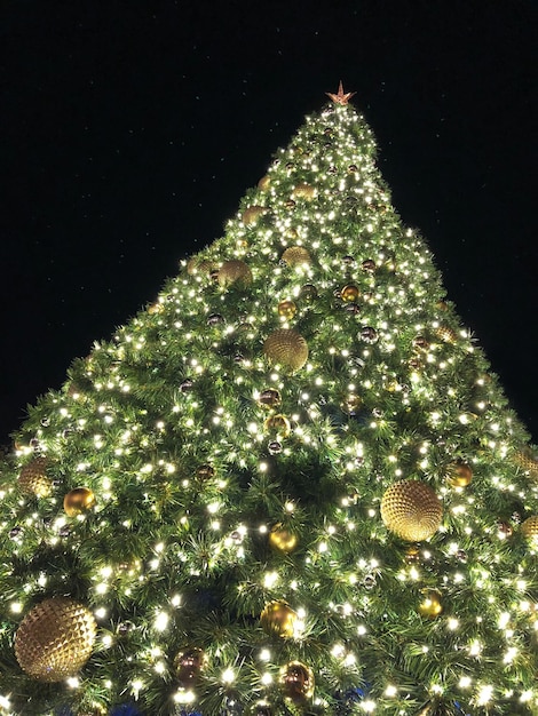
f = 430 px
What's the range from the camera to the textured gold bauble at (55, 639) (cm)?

194.7 cm

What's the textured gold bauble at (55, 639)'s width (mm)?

400 mm

